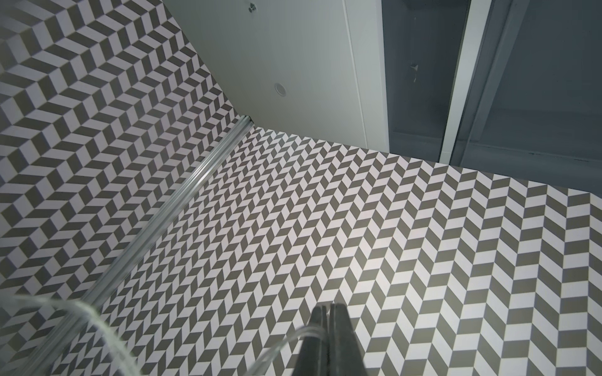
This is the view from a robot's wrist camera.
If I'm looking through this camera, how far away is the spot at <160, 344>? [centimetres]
around 39.6 centimetres
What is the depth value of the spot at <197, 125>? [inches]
around 23.7 inches
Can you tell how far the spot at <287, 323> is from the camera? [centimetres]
around 34.6 centimetres
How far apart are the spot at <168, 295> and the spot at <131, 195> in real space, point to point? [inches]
around 10.4 inches
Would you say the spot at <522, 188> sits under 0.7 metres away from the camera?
yes
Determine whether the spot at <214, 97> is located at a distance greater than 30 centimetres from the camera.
yes
